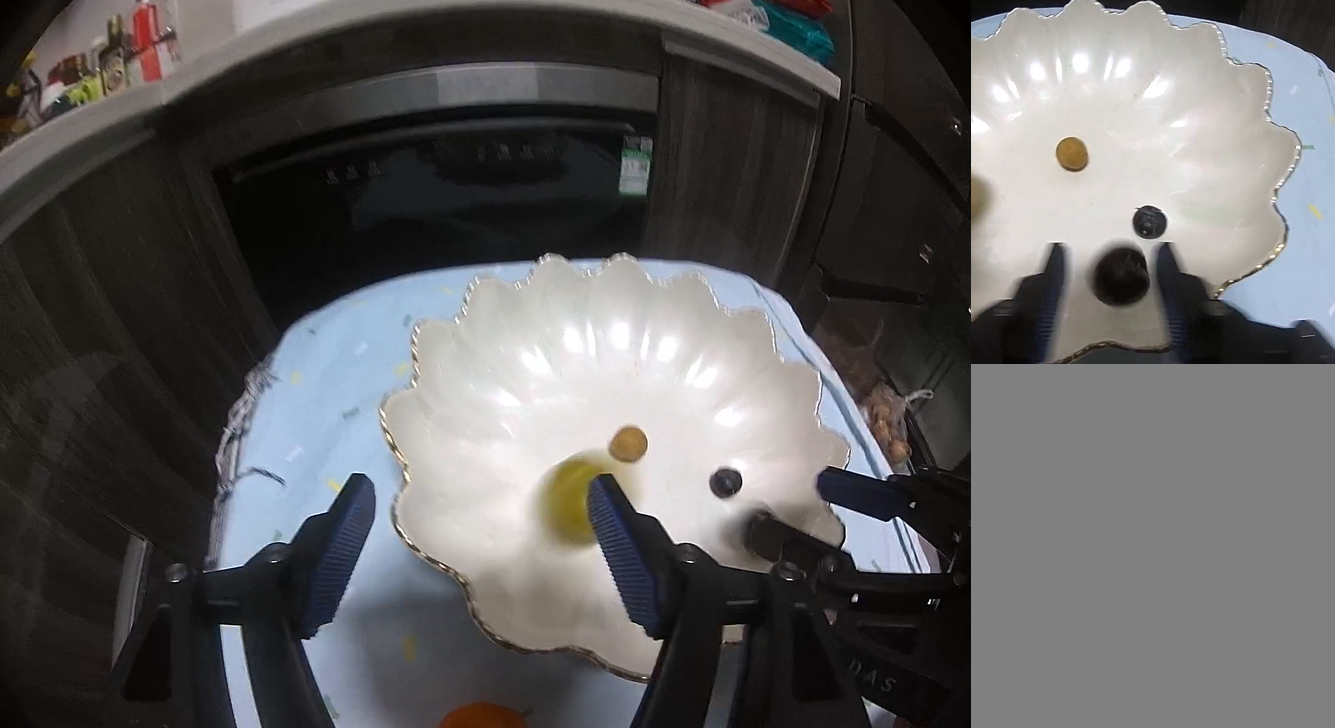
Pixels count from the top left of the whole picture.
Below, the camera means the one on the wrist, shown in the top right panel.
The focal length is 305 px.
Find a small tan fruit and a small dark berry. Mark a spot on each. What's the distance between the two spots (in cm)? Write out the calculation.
Small tan fruit: at (1072, 153), depth ≈ 20.9 cm
Small dark berry: at (1149, 221), depth ≈ 18.3 cm
Offset in the image plane ≈ 6.6 cm
Depth offset = 20.9 - 18.3 = 2.6 cm
Total distance = √(offset in the image plane² + depth offset²) = √(6.6² + 2.6²) = 7.1 cm
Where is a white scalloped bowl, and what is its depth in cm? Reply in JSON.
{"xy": [1087, 86], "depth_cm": 26.2}
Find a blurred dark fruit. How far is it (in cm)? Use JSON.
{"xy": [1122, 276], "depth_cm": 10.7}
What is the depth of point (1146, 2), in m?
0.237
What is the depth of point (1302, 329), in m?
0.066
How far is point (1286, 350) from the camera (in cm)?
6.1
